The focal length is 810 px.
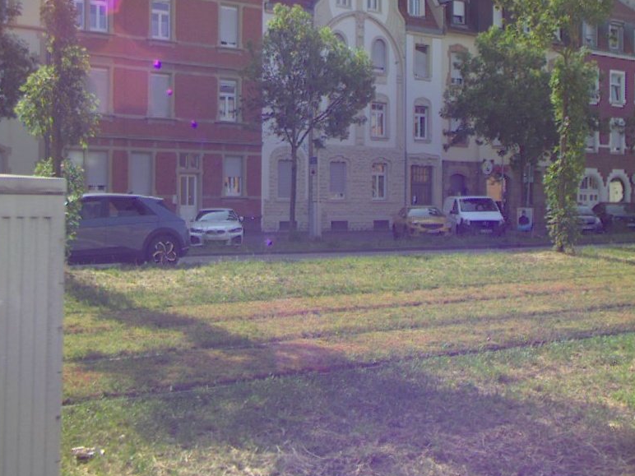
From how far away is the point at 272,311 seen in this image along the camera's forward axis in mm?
10507

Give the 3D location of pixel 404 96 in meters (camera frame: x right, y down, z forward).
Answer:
(4.77, -7.63, 45.66)

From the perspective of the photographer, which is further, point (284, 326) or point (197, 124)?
point (197, 124)

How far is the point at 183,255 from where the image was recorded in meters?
16.3

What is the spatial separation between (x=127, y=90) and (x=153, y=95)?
1.47m

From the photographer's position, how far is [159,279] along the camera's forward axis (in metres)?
13.3

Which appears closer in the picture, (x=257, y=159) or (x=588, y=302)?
(x=588, y=302)

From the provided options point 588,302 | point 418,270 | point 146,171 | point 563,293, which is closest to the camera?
point 588,302

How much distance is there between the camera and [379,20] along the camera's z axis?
44192mm

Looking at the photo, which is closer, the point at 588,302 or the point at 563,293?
the point at 588,302

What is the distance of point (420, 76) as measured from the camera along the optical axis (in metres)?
46.3

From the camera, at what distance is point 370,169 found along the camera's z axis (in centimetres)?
4478

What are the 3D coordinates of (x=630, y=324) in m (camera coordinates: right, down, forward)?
(3.56, 0.94, 9.85)

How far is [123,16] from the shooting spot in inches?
1401

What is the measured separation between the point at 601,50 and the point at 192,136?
31.6 meters

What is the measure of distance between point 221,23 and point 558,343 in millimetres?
33129

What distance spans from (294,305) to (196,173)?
28.0 meters

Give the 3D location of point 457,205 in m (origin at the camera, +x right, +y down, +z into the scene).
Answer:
(5.71, -1.31, 34.43)

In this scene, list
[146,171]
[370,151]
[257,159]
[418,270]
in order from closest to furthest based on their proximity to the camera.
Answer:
[418,270] → [146,171] → [257,159] → [370,151]

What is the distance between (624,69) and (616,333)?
53.1 metres

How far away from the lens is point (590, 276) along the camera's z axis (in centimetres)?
1543

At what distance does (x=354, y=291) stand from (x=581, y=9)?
12.1 meters

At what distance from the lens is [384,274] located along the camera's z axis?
49.1ft
